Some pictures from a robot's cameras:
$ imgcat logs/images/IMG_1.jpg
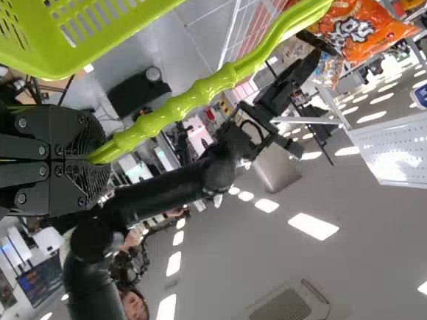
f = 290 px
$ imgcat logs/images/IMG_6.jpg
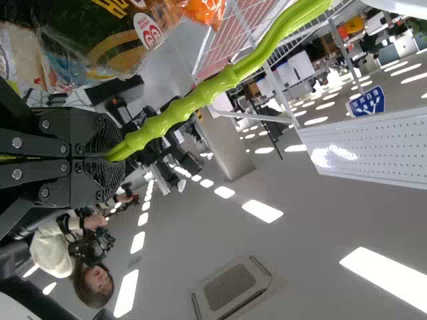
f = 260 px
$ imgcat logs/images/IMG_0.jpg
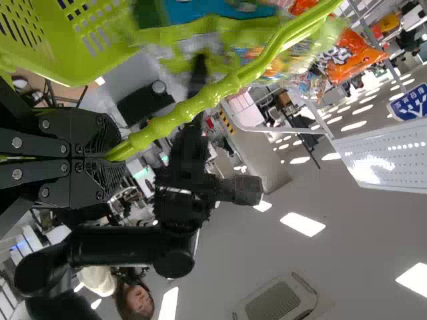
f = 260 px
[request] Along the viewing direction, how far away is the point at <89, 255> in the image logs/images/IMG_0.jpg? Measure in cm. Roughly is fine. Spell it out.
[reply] forty-eight centimetres
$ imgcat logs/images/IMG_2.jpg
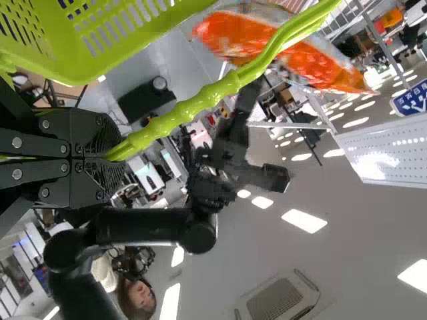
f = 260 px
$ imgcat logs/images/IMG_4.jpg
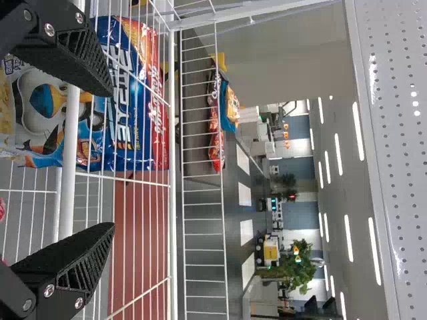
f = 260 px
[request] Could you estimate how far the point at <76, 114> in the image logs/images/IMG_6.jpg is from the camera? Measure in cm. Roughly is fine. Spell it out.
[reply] fifteen centimetres
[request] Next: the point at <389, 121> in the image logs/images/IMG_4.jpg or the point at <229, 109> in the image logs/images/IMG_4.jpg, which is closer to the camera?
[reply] the point at <389, 121> in the image logs/images/IMG_4.jpg
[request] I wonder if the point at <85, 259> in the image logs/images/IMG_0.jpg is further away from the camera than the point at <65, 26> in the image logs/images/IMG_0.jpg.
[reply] yep
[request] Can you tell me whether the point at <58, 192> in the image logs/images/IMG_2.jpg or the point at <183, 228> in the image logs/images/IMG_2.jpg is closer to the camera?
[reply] the point at <58, 192> in the image logs/images/IMG_2.jpg
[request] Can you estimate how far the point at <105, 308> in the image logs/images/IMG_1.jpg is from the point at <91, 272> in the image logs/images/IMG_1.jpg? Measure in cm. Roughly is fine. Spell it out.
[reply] seven centimetres
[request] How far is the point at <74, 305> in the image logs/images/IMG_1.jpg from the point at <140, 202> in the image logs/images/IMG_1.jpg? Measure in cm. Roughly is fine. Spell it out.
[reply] twenty-one centimetres
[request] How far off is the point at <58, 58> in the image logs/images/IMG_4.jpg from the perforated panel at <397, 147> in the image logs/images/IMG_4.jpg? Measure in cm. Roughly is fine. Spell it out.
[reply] forty-six centimetres
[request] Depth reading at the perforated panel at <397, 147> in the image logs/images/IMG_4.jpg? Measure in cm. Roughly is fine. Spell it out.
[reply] forty-one centimetres
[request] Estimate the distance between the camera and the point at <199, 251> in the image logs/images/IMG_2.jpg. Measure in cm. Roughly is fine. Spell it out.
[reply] forty-nine centimetres
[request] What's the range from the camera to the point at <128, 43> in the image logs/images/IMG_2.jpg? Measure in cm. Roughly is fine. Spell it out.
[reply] thirty-five centimetres
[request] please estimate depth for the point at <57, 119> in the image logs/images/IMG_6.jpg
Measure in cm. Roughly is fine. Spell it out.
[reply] fourteen centimetres
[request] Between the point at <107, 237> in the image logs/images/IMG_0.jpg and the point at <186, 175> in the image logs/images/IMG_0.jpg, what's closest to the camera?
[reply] the point at <186, 175> in the image logs/images/IMG_0.jpg
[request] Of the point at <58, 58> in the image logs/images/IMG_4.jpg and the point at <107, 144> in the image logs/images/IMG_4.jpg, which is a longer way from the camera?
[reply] the point at <107, 144> in the image logs/images/IMG_4.jpg
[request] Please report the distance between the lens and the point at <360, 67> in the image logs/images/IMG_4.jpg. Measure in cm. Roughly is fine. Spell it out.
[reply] forty-four centimetres
